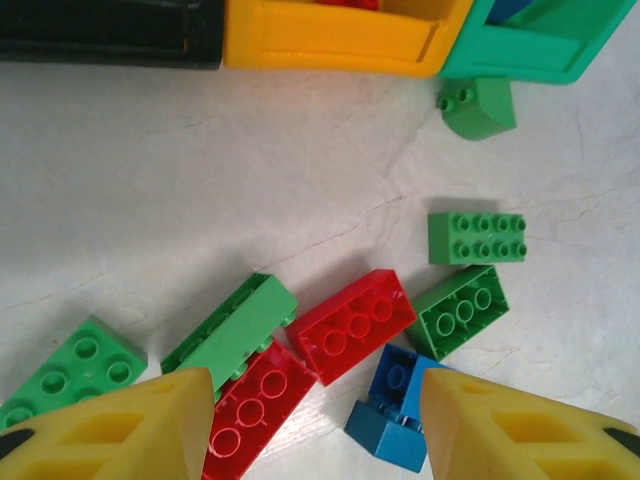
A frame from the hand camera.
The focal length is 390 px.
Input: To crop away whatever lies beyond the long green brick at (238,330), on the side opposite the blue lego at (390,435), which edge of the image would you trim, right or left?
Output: left
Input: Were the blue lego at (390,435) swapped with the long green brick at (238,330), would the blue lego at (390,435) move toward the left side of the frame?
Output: yes
